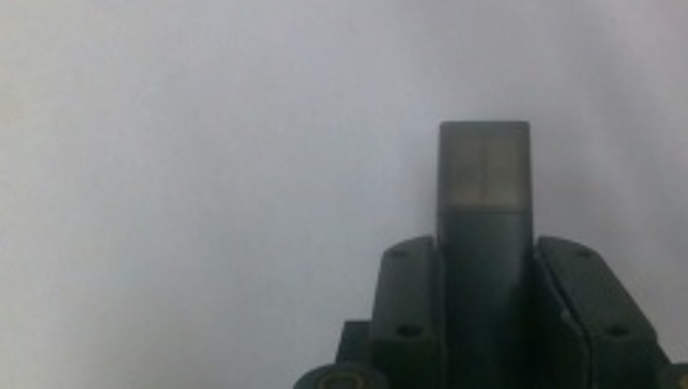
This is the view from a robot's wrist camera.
> Guess how far the small dark block is from the lens. Report lengths in centimetres. Write "absent" for anything that's not in the picture.
9.2 cm from the camera.
> Give me the depth of the spot at pixel (472, 35). Report lengths in centimetres.
Somewhere near 13.8 cm.
